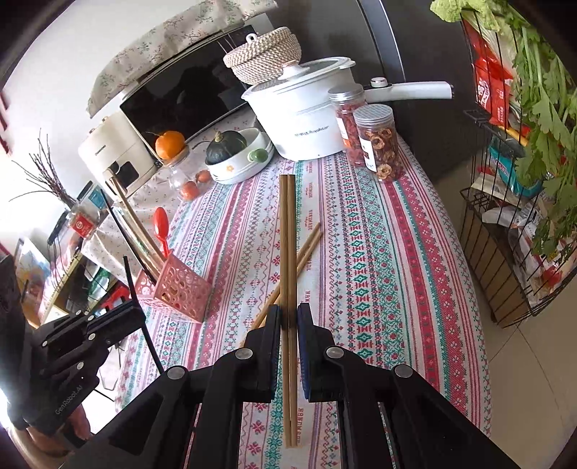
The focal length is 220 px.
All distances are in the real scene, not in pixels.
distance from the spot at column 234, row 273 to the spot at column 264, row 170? 26.4 centimetres
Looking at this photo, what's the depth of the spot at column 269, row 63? 32.3 centimetres
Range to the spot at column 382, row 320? 21.7 centimetres
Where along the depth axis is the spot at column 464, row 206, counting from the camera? 36.7 centimetres
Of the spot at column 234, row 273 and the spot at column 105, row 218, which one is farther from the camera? the spot at column 105, row 218
